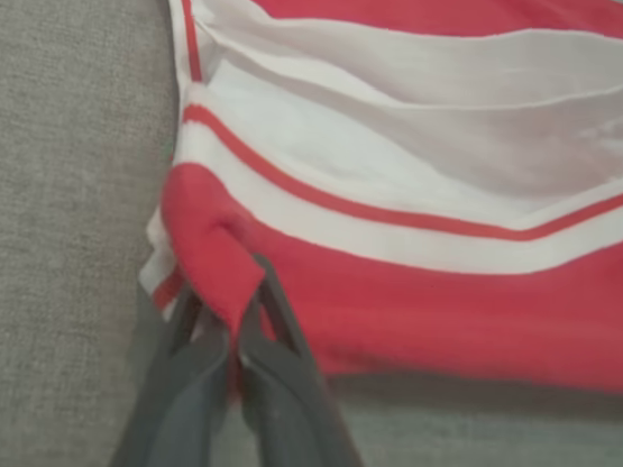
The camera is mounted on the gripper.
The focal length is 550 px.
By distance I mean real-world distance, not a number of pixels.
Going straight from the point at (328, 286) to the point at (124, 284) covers 5.1 cm.
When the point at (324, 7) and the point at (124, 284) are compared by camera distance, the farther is the point at (324, 7).
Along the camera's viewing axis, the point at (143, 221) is 14.2 cm out.
